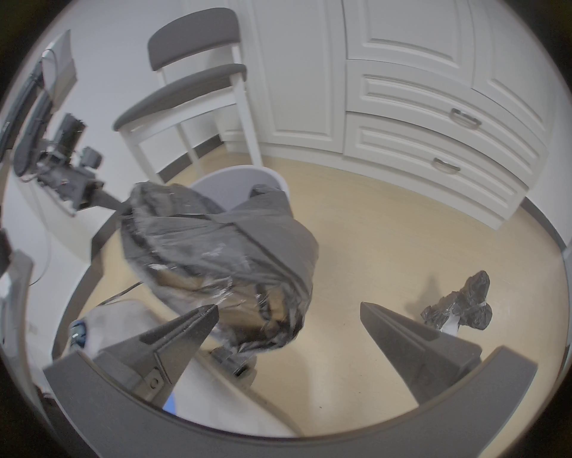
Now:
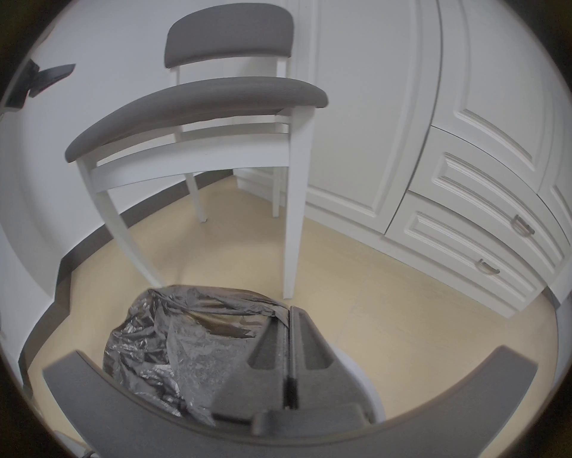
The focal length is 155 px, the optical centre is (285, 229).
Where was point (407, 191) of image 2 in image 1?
[347, 112]
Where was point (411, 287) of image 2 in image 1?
[373, 191]
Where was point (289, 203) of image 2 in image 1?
[242, 123]
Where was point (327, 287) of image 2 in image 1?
[297, 195]
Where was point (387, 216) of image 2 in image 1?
[339, 137]
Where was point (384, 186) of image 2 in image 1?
[329, 114]
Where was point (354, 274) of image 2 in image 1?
[321, 186]
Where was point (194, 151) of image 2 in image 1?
[191, 107]
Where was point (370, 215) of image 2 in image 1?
[327, 140]
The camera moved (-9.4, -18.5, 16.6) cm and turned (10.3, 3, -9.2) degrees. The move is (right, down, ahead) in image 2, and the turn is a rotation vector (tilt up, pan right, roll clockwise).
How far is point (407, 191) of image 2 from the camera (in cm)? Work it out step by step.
In image 1: (347, 112)
Lens distortion: too large to triangulate
Estimated depth ≈ 36.5 cm
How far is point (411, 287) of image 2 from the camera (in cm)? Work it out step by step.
In image 1: (373, 191)
Lens distortion: too large to triangulate
Estimated depth ≈ 41.2 cm
